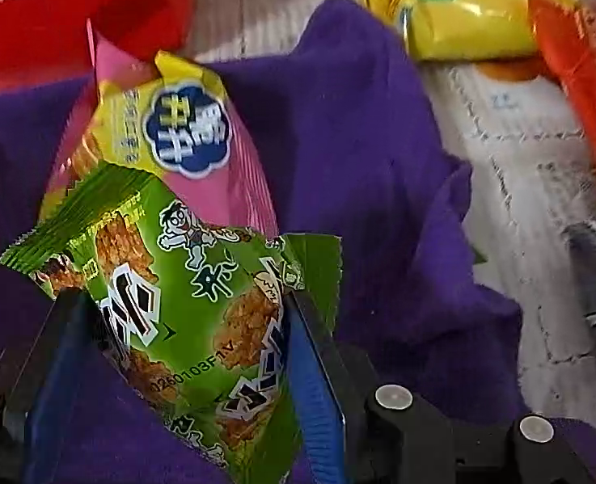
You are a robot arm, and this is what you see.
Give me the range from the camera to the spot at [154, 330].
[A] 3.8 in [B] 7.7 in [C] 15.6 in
[A]
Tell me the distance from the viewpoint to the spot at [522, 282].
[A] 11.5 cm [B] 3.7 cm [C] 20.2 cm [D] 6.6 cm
[C]
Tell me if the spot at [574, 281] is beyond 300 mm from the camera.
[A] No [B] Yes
[A]
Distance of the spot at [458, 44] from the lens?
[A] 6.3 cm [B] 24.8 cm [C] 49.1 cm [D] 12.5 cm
[B]
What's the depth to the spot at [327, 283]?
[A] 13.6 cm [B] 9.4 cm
[A]
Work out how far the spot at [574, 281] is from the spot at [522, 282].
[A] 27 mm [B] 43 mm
[A]
